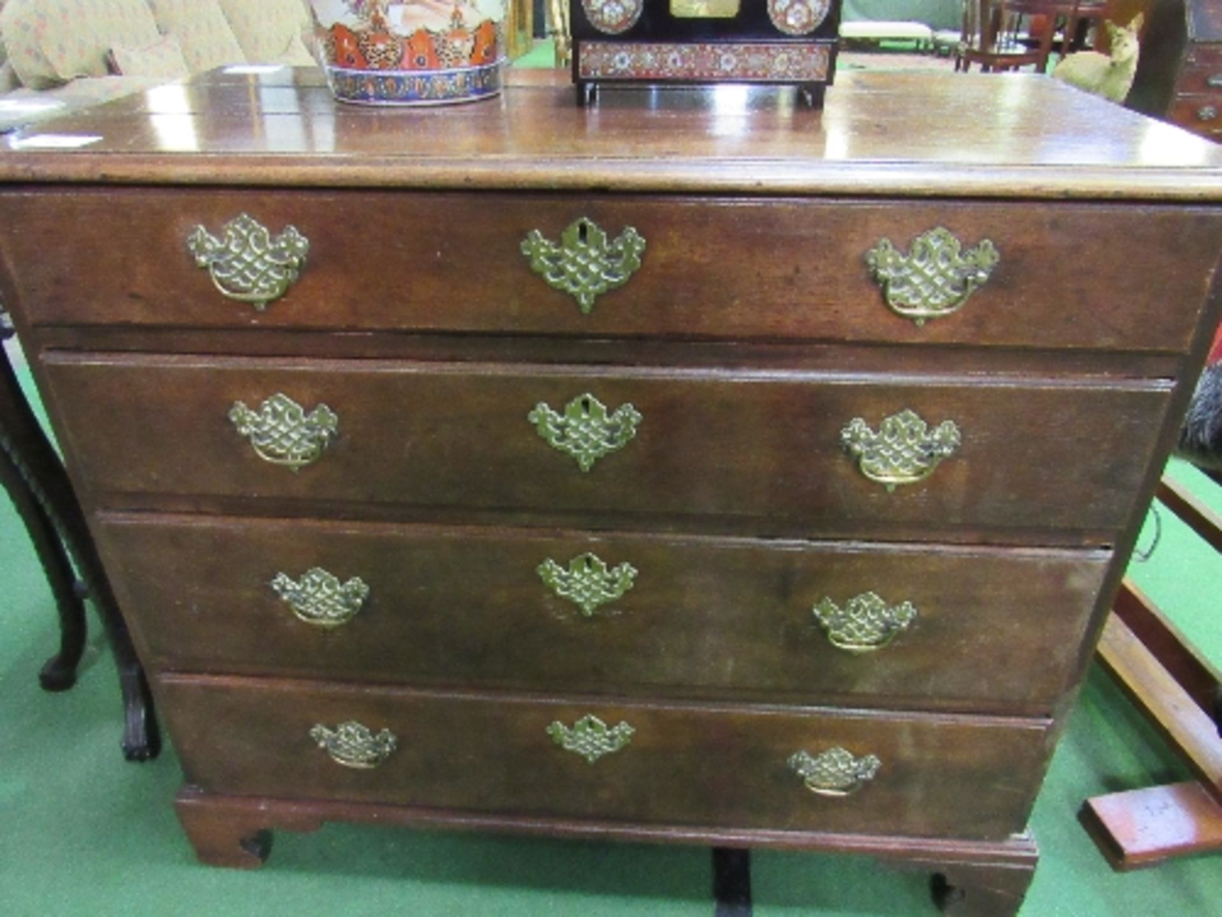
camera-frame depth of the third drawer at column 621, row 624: 107 centimeters
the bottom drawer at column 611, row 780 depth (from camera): 117 centimeters
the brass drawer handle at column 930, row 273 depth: 89 centimeters
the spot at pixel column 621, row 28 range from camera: 100 centimeters
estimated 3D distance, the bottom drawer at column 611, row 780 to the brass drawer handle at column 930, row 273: 59 centimeters
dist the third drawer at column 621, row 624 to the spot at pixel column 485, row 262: 35 centimeters
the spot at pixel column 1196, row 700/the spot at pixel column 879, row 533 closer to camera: the spot at pixel column 879, row 533
